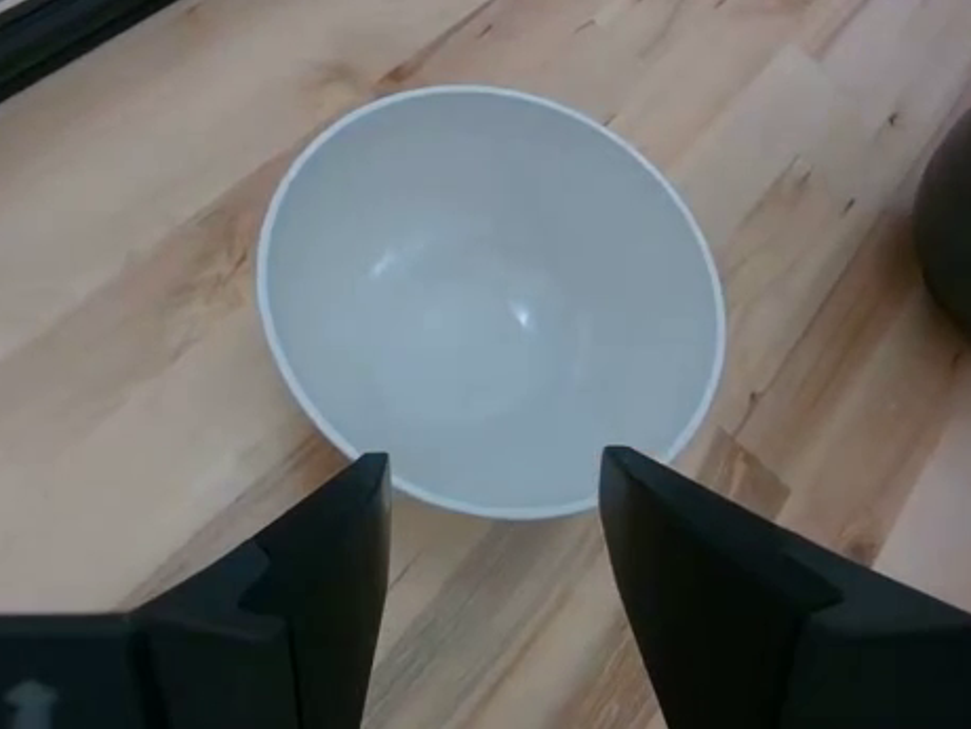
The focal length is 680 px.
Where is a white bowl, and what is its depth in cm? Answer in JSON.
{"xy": [491, 293], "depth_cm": 28.4}
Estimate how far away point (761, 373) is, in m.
0.306
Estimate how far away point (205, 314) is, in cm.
26.9
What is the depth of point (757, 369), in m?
0.306
